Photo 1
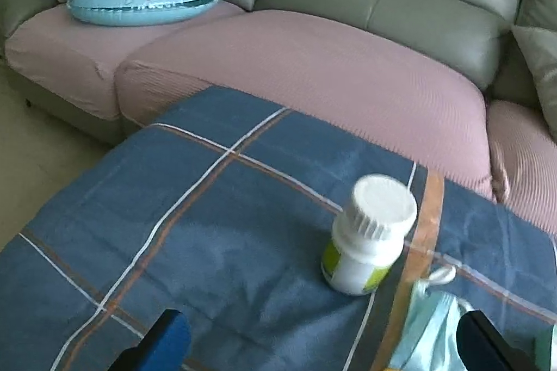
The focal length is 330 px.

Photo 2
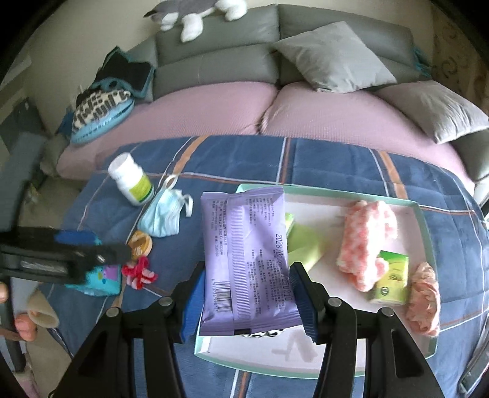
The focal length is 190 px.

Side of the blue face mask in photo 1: right.
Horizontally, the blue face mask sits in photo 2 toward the left.
